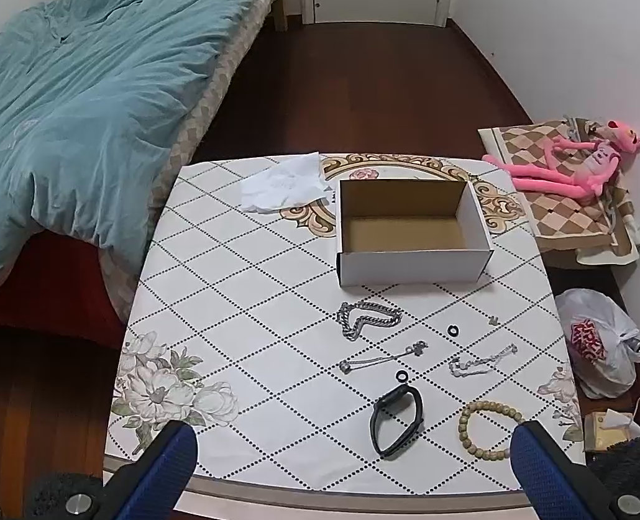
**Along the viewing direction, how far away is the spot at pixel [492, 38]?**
~158.2 centimetres.

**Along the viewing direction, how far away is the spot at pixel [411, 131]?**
~140.6 centimetres.

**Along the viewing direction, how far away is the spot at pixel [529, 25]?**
~119.2 centimetres.

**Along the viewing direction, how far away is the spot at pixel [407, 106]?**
~152.1 centimetres.

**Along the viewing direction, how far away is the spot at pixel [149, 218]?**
~59.5 centimetres.

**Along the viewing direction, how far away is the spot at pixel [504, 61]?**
~150.5 centimetres.

